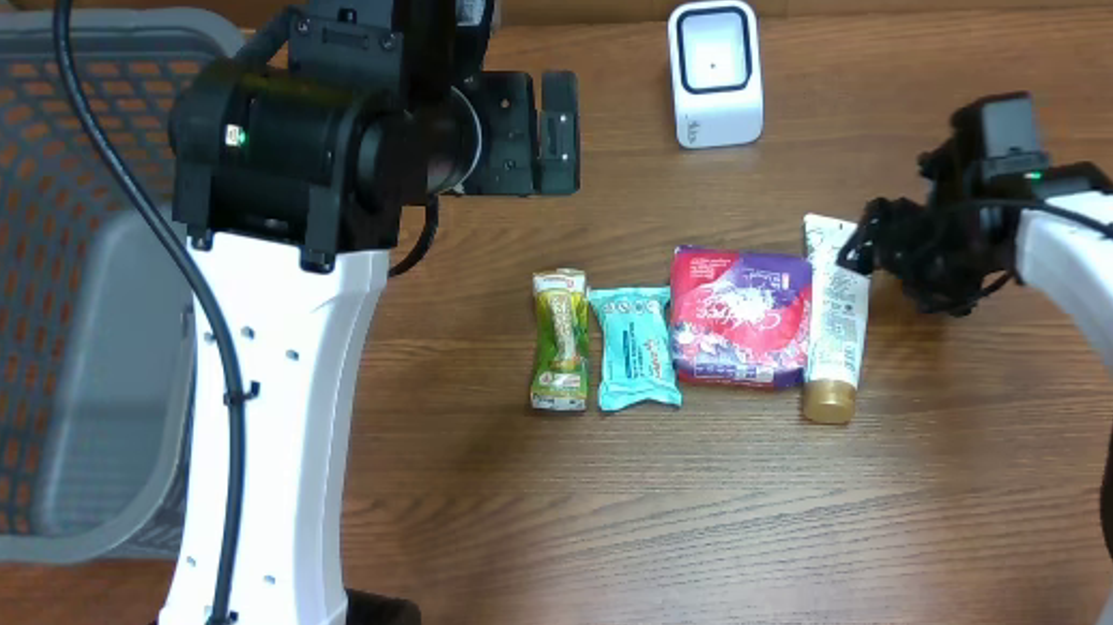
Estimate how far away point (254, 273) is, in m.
0.369
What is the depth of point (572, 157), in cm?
55.0
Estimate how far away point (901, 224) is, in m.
0.819
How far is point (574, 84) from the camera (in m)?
0.546
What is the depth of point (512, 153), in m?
0.533
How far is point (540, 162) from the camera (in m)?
0.553
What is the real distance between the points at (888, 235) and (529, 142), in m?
0.384
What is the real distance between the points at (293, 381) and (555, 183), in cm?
22.4
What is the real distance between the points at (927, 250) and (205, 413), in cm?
58.5
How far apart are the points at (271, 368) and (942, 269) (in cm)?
56.9
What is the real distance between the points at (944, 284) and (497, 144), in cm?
43.8
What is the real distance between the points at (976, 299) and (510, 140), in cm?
47.3
